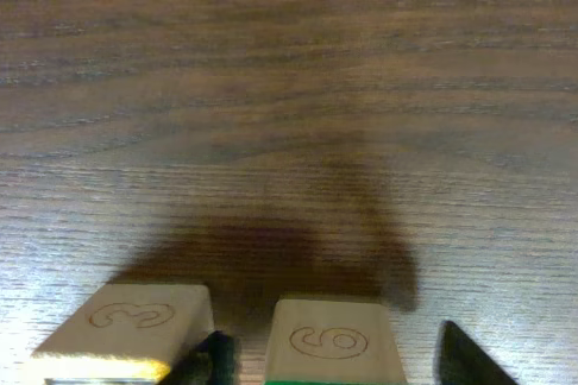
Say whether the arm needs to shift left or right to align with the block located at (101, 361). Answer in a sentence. In this image, the block located at (101, 361) sits on the gripper's left.
